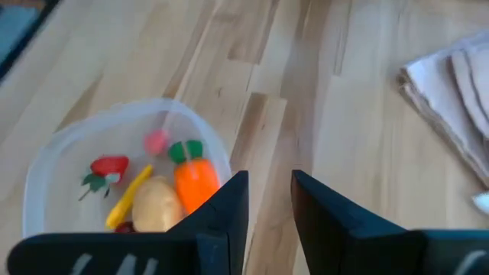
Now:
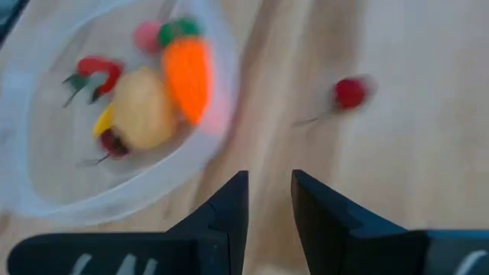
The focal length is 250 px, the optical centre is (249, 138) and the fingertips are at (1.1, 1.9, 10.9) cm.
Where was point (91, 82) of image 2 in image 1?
[106, 181]
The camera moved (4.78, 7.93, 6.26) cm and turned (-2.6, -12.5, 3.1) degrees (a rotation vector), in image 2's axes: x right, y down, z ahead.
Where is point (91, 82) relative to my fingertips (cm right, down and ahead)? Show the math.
Match in image 1: (106, 181)
Lens distortion: small
Corrected for the turn = (106, 181) rotated by (2.6, 12.5, -3.1) degrees = (174, 172)
Shift in y = 172 - 82 = 90 px
Pixels from centre = 172 - 138 = 34 px
Depth = (focal length * move down - pixels from centre * move ahead) / shift = (250 * 7.93 - 34 * 6.26) / 90 = (1982.5 - 212.84) / 90 = 1769.66 / 90 = 19.7 cm
Right of the camera ≈ -12.6 cm
Down from the camera ≈ -4.4 cm
Offset = (right, down, depth) - fingertips = (-12.6, -4.4, 19.7) - (1.1, 1.9, 10.9) = (-13.7, -6.3, 8.8) cm
Between the fingers? no
